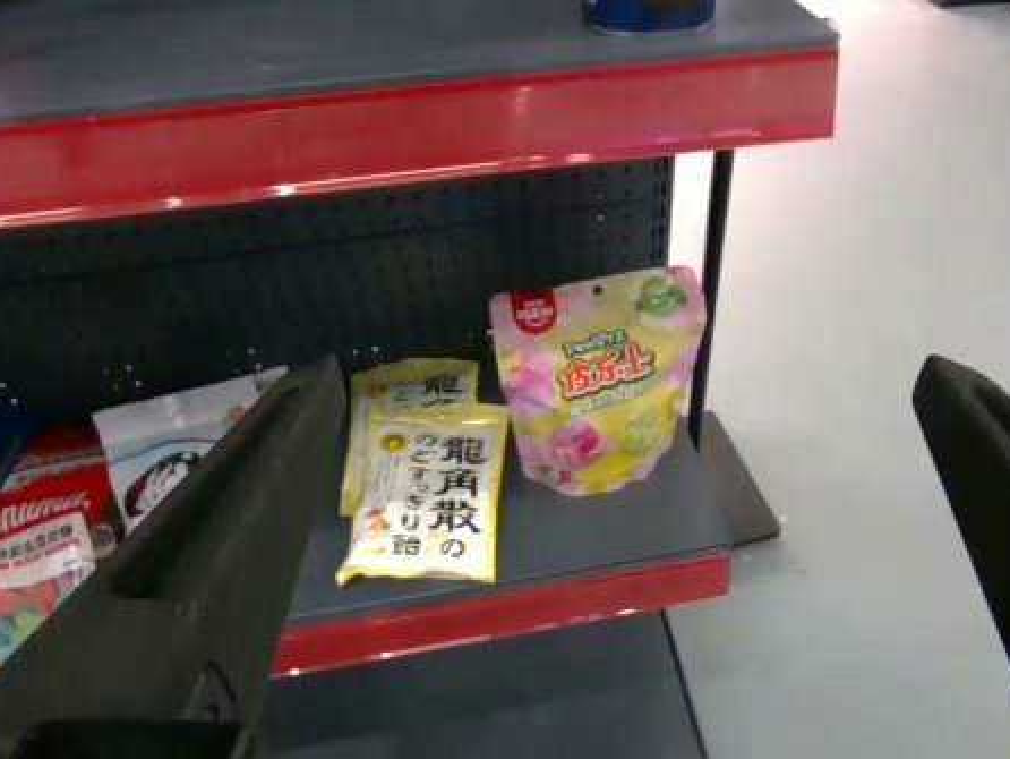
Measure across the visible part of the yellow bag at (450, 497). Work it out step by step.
Real size ~ 11.7 cm
Opposite edges: (366, 490), (497, 501)
Apparent size = sqrt((497 - 366)**2 + (501 - 490)**2) = 131 px
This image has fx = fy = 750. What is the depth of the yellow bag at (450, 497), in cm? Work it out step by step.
Distance = focal length * real size / apparent size = 750 * 11.7 / 131 = 67.0 cm
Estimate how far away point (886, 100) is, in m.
2.241
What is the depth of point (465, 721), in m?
0.971
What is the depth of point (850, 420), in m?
1.476
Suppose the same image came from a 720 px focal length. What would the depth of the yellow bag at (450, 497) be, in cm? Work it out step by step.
Distance = focal length * real size / apparent size = 720 * 11.7 / 131 = 64.3 cm
